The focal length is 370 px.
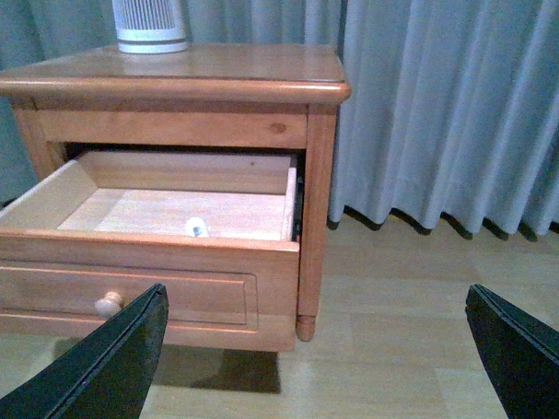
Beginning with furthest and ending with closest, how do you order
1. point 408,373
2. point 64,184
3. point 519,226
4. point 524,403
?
point 519,226 > point 408,373 > point 64,184 > point 524,403

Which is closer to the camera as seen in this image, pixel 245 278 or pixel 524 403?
pixel 524 403

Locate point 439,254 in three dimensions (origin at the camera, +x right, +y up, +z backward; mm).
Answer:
(433, -122, -978)

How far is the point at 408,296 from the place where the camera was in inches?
33.18

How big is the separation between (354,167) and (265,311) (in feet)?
2.335

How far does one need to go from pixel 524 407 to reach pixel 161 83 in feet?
1.645

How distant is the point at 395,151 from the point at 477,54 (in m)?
0.277

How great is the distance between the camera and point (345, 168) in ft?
3.253

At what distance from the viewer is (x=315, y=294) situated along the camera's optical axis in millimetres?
674

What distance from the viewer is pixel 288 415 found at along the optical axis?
0.603 metres

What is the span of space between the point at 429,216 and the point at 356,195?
21.2cm

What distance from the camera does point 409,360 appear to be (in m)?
0.697

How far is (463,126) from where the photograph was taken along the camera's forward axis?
34.99 inches

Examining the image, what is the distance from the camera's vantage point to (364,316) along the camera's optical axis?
2.605 feet

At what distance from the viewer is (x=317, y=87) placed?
46.8 centimetres

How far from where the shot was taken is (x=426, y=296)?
842mm

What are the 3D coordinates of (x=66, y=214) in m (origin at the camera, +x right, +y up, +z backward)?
(-0.306, -0.007, -0.529)

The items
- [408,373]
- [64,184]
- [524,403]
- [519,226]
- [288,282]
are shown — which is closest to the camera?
[524,403]

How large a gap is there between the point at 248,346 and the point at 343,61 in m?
0.685

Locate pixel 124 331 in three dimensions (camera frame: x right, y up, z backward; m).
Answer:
(-0.033, -0.027, -0.079)

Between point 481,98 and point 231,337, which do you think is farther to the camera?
point 481,98

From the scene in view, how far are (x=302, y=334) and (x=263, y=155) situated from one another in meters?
0.381

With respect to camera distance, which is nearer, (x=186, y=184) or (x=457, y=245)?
(x=186, y=184)
